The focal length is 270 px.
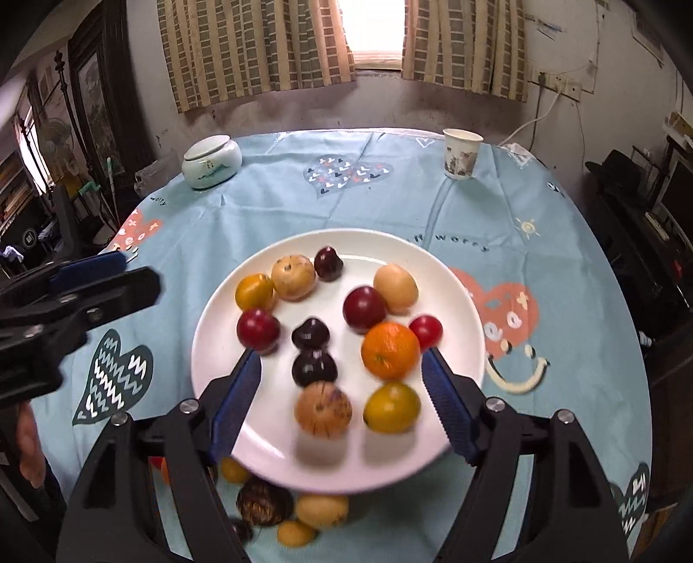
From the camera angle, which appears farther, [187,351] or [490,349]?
[187,351]

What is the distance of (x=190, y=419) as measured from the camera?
6.4 centimetres

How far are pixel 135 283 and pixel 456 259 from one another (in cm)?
30.7

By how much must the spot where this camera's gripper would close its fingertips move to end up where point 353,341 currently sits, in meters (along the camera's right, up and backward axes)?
(0.009, -0.016, -0.109)

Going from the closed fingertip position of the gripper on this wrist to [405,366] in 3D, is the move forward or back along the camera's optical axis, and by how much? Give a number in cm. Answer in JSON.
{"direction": "forward", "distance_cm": 5.5}

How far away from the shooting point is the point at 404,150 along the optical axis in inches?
19.51

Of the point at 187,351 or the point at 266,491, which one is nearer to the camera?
the point at 266,491

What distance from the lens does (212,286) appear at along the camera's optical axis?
0.302 metres

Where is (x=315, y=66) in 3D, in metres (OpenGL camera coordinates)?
(-0.101, 0.791, -0.728)

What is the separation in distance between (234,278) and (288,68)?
0.885 metres

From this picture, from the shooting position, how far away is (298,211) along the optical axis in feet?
1.267

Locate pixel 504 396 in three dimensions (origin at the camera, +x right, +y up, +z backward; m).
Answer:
(0.143, -0.100, -0.188)

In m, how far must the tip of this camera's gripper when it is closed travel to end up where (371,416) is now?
0.068

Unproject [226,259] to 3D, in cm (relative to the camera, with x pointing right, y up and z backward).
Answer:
(-15.6, 3.2, -33.1)

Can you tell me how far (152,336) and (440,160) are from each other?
560 mm

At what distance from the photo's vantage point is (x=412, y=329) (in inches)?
8.38

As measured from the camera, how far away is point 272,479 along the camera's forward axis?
0.455ft

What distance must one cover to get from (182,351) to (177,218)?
29.7 cm

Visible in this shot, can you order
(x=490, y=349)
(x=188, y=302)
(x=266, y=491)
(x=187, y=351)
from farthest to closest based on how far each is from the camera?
(x=188, y=302)
(x=187, y=351)
(x=490, y=349)
(x=266, y=491)

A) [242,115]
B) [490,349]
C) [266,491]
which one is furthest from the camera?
[242,115]

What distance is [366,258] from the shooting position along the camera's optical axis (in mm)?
288

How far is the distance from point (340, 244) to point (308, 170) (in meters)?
0.261

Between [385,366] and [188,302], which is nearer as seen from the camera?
[385,366]

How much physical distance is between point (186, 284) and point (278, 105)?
3.394 feet

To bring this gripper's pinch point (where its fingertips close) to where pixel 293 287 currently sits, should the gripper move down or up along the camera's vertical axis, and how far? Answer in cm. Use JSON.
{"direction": "up", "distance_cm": 3.2}

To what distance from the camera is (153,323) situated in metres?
0.270

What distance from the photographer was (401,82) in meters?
0.804
